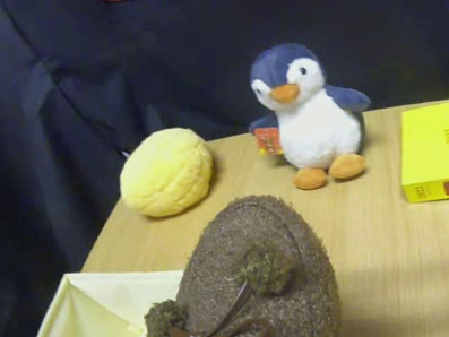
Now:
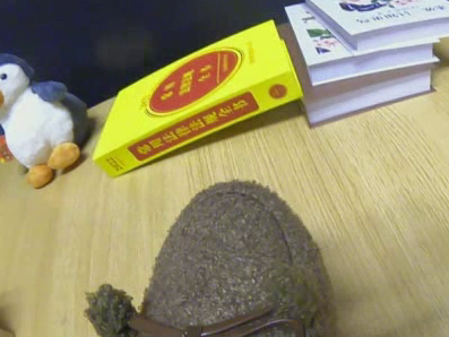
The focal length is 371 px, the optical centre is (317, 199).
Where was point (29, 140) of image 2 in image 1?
[318, 143]
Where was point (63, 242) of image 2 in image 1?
[357, 258]
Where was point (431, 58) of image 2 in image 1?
out of view
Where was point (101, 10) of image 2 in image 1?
[379, 22]
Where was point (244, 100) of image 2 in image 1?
out of view
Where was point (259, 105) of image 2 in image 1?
out of view
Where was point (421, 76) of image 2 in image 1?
out of view
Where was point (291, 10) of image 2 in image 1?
out of view
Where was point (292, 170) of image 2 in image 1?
out of view
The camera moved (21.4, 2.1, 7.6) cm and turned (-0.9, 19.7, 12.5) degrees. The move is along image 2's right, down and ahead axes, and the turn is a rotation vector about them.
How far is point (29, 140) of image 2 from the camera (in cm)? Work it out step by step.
Same point in image 1: (318, 143)
Lens distortion: too large to triangulate
Depth ≈ 41.3 cm
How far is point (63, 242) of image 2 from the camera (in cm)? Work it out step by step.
Same point in image 1: (357, 258)
Lens distortion: too large to triangulate
Depth ≈ 36.8 cm
